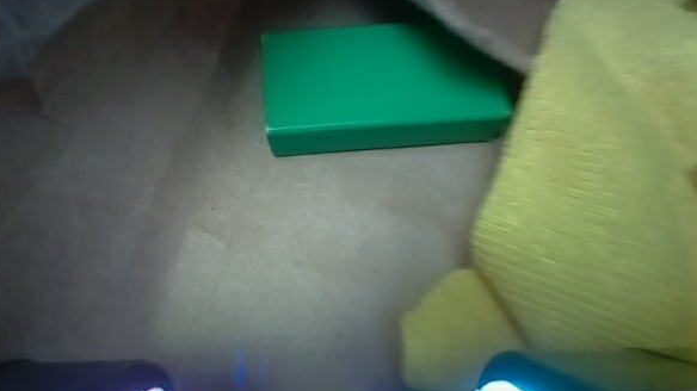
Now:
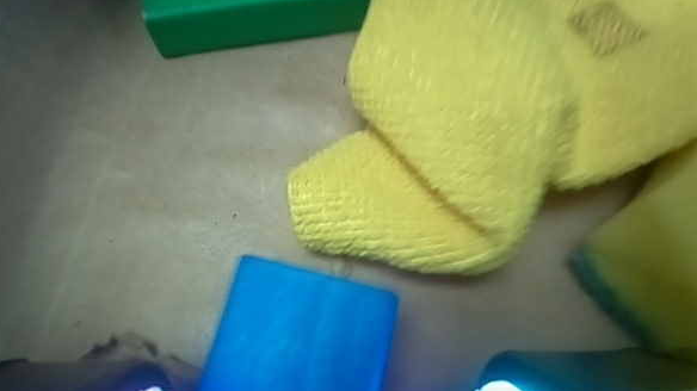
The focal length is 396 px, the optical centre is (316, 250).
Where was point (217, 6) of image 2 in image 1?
[339, 123]
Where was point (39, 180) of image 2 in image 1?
[157, 282]
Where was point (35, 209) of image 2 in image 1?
[153, 310]
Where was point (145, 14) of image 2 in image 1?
[268, 128]
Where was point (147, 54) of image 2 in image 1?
[258, 149]
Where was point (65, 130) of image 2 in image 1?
[179, 230]
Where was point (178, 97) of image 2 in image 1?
[288, 201]
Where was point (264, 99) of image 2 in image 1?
[372, 213]
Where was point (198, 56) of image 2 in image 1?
[309, 157]
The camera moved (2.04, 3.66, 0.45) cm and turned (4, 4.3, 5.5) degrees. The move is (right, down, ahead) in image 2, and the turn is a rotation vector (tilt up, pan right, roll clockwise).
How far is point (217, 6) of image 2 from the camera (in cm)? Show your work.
Same point in image 1: (339, 123)
Lens distortion: too large to triangulate
Estimated depth: about 9.6 cm
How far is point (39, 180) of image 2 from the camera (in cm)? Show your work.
Same point in image 1: (157, 282)
Lens distortion: too large to triangulate
Estimated depth: about 9.3 cm
